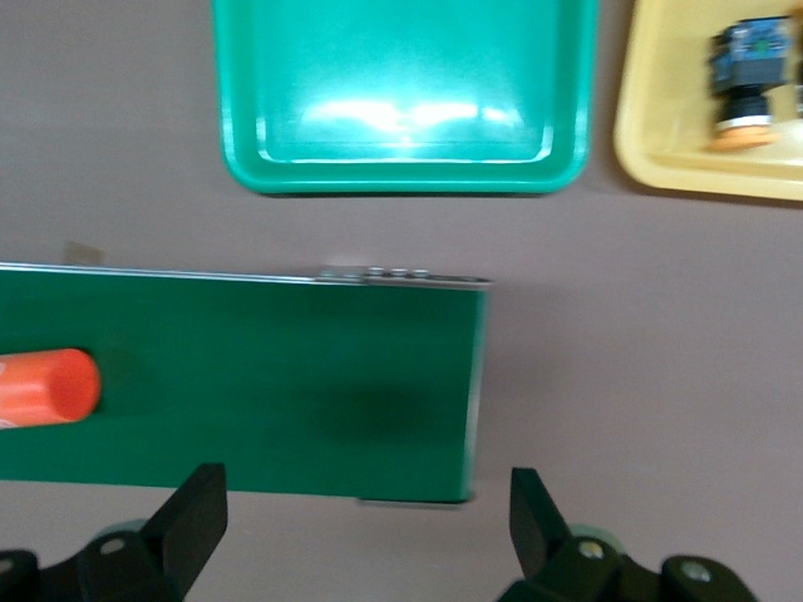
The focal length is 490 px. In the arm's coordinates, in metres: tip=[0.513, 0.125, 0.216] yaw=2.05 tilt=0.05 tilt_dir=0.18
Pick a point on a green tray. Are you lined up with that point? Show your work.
Green tray: pixel (372, 94)
Where the gripper would land: (389, 355)
Gap right in the picture ≈ -0.012 m
Gap up in the picture ≈ 0.176 m
Picture right, in the arm's axes = (cos(yaw), sin(yaw)) = (cos(2.05), sin(2.05)) = (-0.461, 0.887)
Picture up, in the arm's axes = (-sin(yaw), cos(yaw)) = (-0.887, -0.461)
Move = gap right × picture right + gap up × picture up = -0.012 × (-0.461, 0.887) + 0.176 × (-0.887, -0.461) = (-0.151, -0.092) m
New position = tip + move = (0.513, 0.125) + (-0.151, -0.092) = (0.362, 0.033) m
Distance to move = √((-0.151)² + (-0.092)²) = 0.177 m
Lined up (within 0.02 m)? 0.177 ≥ 0.02, so no
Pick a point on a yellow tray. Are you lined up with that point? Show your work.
Yellow tray: pixel (668, 107)
Where the gripper would land: (389, 355)
Gap right in the picture ≈ 0.201 m
Gap up in the picture ≈ 0.165 m
Picture right, in the arm's axes = (cos(yaw), sin(yaw)) = (cos(2.05), sin(2.05)) = (-0.461, 0.887)
Picture up, in the arm's axes = (-sin(yaw), cos(yaw)) = (-0.887, -0.461)
Move = gap right × picture right + gap up × picture up = 0.201 × (-0.461, 0.887) + 0.165 × (-0.887, -0.461) = (-0.239, 0.102) m
New position = tip + move = (0.513, 0.125) + (-0.239, 0.102) = (0.274, 0.227) m
Distance to move = √((-0.239)² + 0.102²) = 0.260 m
Lined up (within 0.02 m)? 0.260 ≥ 0.02, so no
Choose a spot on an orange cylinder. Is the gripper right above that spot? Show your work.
Orange cylinder: pixel (48, 388)
Where the gripper would land: (389, 355)
Gap right in the picture ≈ -0.204 m
Gap up in the picture ≈ -0.010 m
Picture right, in the arm's axes = (cos(yaw), sin(yaw)) = (cos(2.05), sin(2.05)) = (-0.461, 0.887)
Picture up, in the arm's axes = (-sin(yaw), cos(yaw)) = (-0.887, -0.461)
Move = gap right × picture right + gap up × picture up = -0.204 × (-0.461, 0.887) + (-0.010) × (-0.887, -0.461) = (0.103, -0.176) m
New position = tip + move = (0.513, 0.125) + (0.103, -0.176) = (0.616, -0.051) m
Distance to move = √(0.103² + (-0.176)²) = 0.204 m
Lined up (within 0.02 m)? 0.204 ≥ 0.02, so no
